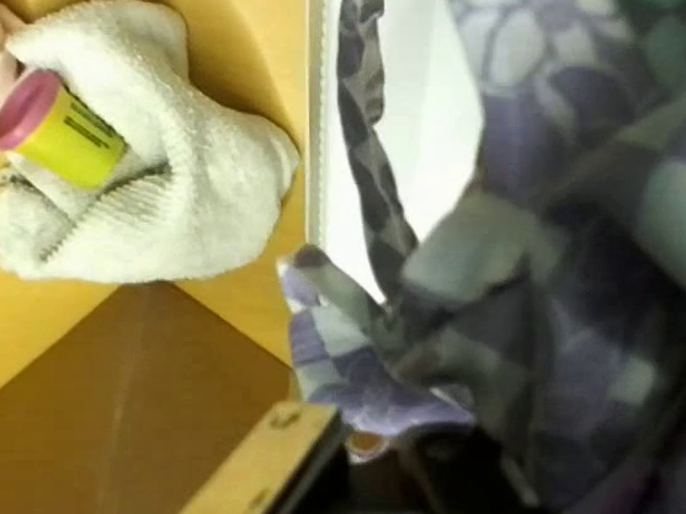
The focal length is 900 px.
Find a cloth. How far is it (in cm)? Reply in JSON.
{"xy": [177, 221], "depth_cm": 49.4}
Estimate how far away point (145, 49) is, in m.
0.473
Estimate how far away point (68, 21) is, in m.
0.460
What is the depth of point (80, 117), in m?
0.489
